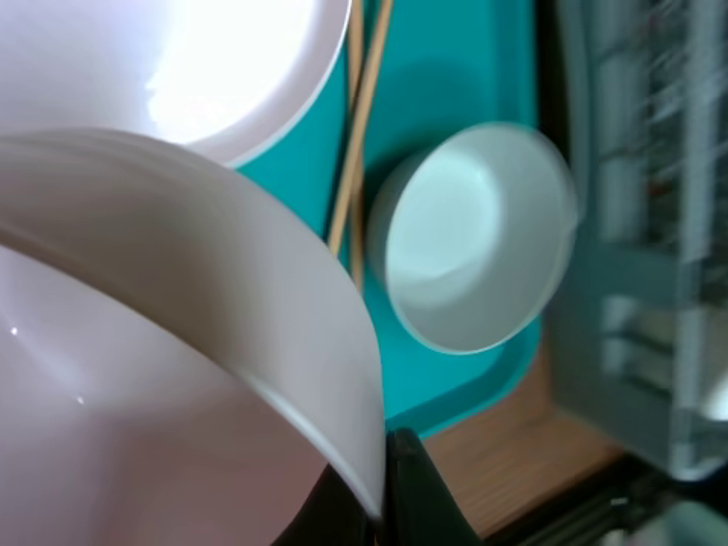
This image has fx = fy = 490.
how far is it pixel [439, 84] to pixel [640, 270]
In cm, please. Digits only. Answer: 15.6
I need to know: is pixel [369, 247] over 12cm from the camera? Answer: yes
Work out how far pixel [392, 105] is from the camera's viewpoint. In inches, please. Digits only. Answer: 10.3
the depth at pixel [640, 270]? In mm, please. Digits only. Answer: 275
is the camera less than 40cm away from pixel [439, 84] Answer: yes
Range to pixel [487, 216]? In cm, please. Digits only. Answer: 30.2
